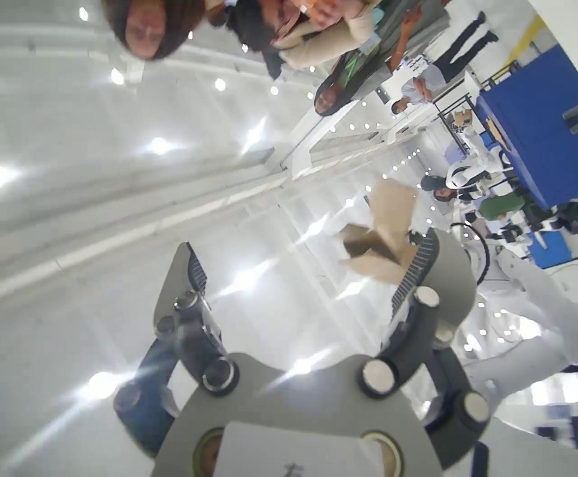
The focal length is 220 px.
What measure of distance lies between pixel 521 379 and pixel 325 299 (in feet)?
12.369

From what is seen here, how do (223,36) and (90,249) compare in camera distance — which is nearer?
(90,249)

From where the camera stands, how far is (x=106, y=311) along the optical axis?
8.064 ft

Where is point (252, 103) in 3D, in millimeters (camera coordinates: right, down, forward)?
(-1071, -2743, 4799)

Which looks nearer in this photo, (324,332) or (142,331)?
(142,331)

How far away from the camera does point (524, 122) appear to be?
0.919 metres

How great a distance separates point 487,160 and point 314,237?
3.323m

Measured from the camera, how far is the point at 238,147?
4582mm

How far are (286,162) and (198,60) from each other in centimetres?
256.7

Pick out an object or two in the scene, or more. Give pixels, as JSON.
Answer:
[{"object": "carton", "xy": [389, 226]}]

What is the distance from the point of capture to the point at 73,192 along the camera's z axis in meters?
2.797

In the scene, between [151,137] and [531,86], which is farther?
[151,137]

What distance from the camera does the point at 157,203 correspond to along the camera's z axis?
3.606m

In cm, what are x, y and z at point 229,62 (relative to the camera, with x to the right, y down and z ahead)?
(-147.2, -338.6, 433.8)

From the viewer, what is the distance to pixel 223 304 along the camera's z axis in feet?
11.338

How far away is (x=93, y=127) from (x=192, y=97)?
1717 millimetres

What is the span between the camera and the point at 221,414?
0.050 m

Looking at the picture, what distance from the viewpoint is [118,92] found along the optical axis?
3.040m
